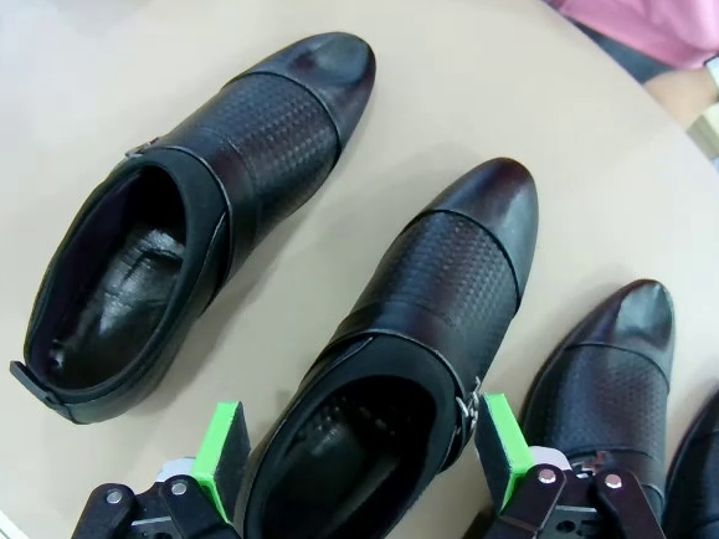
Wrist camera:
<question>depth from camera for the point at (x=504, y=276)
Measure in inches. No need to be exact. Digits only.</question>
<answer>9</answer>
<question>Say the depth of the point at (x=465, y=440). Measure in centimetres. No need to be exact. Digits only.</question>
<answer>19</answer>
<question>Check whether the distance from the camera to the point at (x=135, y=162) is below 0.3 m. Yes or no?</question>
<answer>Yes.</answer>
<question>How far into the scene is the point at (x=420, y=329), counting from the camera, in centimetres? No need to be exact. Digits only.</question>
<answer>18</answer>
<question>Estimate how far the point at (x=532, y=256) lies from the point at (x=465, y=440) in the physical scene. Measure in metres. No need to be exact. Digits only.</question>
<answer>0.13</answer>
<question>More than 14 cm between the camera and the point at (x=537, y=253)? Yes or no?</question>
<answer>Yes.</answer>
